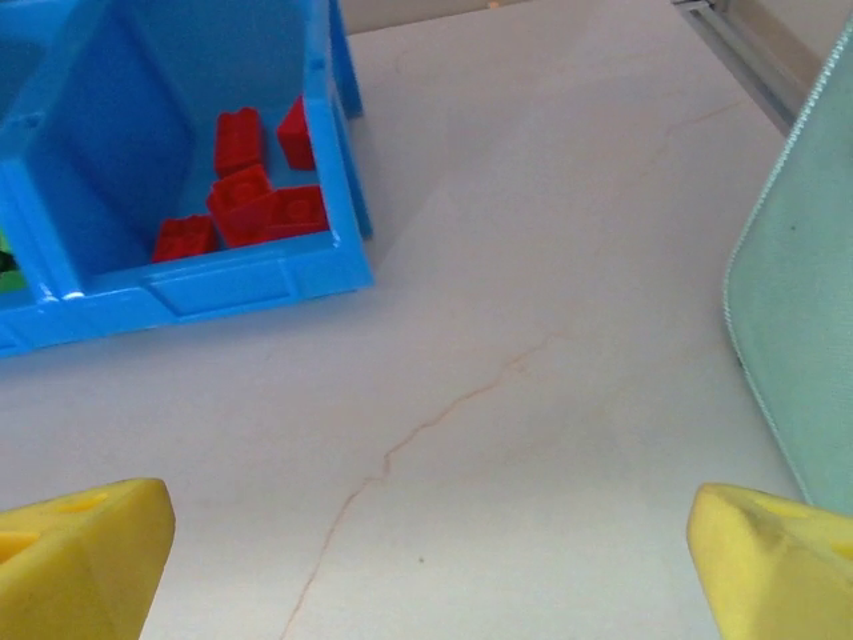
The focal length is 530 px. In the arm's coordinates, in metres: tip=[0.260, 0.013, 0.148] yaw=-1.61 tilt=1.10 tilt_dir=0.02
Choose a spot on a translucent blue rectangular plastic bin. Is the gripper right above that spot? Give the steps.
Translucent blue rectangular plastic bin: at (116, 87)
Spot straight below the gripper: (474, 611)
Error right in the picture ≈ -0.204 m
Error up in the picture ≈ 0.278 m
Picture right, in the arm's axes = (cos(yaw), sin(yaw)) = (cos(-1.61), sin(-1.61)) = (-0.039, -0.999)
Picture up, in the arm's axes = (-sin(yaw), cos(yaw)) = (0.999, -0.039)
Move = error right · picture right + error up · picture up = -0.204 · (-0.039, -0.999) + 0.278 · (0.999, -0.039) = (0.286, 0.193) m
Target = tip + move = (0.260, 0.013) + (0.286, 0.193) = (0.546, 0.206) m
Distance to move = √(0.286² + 0.193²) = 0.345 m
Lined up (within 0.02 m)? 0.345 ≥ 0.02, so no
